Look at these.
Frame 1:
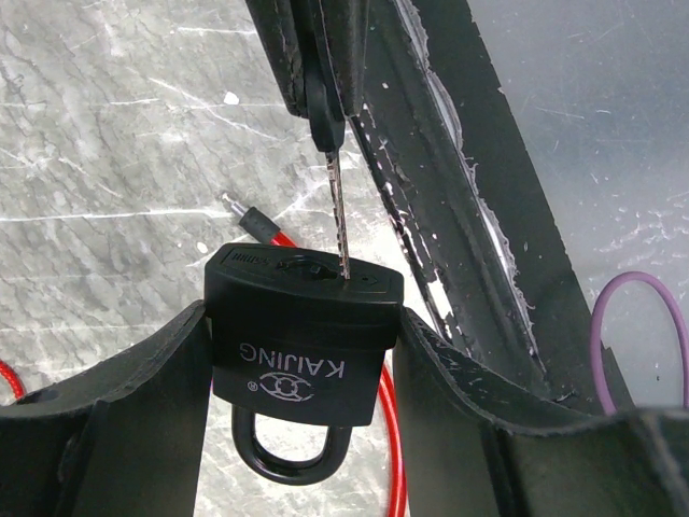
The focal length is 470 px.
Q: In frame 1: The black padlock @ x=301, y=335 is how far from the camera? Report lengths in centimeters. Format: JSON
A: {"answer_cm": 12.9}
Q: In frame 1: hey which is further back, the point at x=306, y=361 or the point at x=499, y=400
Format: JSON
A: {"answer": "point at x=306, y=361"}
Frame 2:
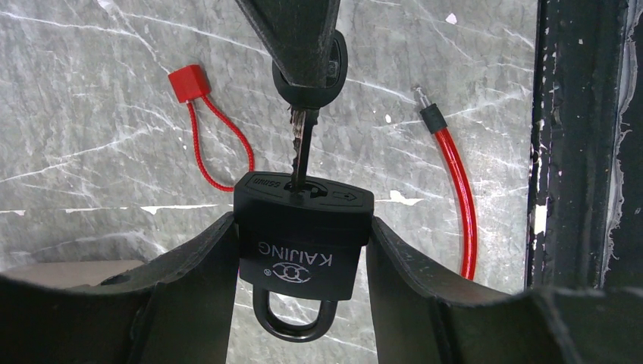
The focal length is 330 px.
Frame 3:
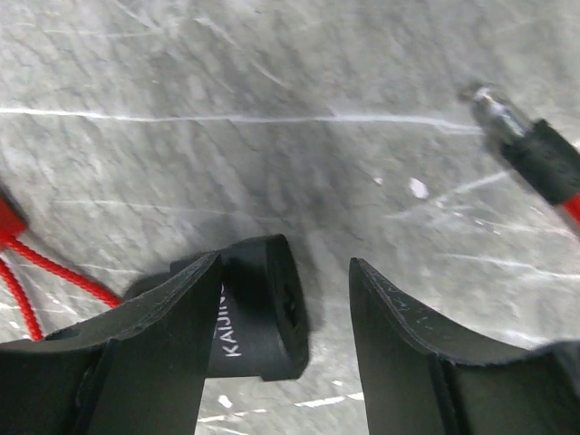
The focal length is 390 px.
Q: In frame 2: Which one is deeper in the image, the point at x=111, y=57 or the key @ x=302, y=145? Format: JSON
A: {"answer": "point at x=111, y=57"}
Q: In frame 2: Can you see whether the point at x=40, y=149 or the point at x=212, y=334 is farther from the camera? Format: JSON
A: {"answer": "point at x=40, y=149"}
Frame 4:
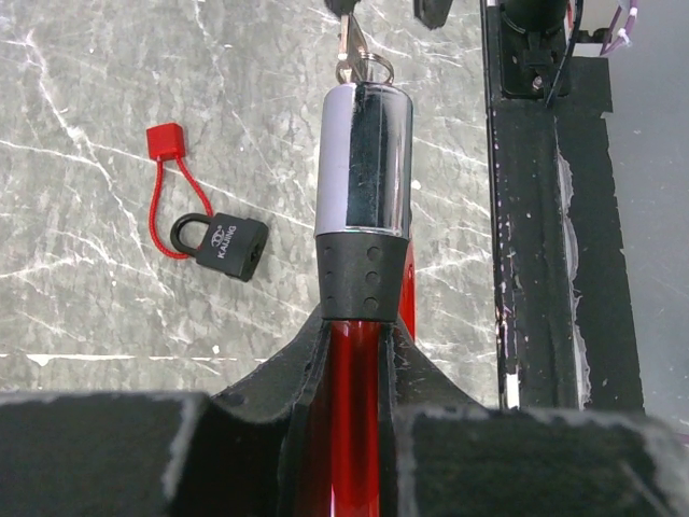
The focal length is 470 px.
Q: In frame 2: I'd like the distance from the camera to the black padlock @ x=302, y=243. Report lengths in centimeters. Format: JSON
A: {"answer_cm": 13.0}
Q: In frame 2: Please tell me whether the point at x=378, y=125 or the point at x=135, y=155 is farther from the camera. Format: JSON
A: {"answer": "point at x=135, y=155"}
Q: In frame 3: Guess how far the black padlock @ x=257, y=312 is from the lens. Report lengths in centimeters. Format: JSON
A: {"answer_cm": 14.9}
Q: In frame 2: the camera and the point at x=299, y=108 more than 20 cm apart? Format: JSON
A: {"answer": false}
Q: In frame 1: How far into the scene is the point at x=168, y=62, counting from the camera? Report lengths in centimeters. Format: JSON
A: {"answer_cm": 31.6}
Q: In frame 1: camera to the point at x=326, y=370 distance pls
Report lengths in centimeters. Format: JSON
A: {"answer_cm": 13.3}
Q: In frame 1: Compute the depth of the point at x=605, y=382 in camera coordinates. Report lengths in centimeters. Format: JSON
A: {"answer_cm": 39.0}
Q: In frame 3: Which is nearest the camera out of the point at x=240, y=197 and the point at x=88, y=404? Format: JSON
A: {"answer": "point at x=88, y=404"}
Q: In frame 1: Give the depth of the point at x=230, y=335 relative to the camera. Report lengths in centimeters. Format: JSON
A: {"answer_cm": 13.4}
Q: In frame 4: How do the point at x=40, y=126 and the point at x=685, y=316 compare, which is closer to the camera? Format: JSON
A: {"answer": "point at x=685, y=316"}
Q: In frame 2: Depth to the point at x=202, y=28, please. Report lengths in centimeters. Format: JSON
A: {"answer_cm": 34.3}
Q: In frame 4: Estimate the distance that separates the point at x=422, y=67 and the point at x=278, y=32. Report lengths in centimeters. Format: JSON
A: {"answer_cm": 16.5}
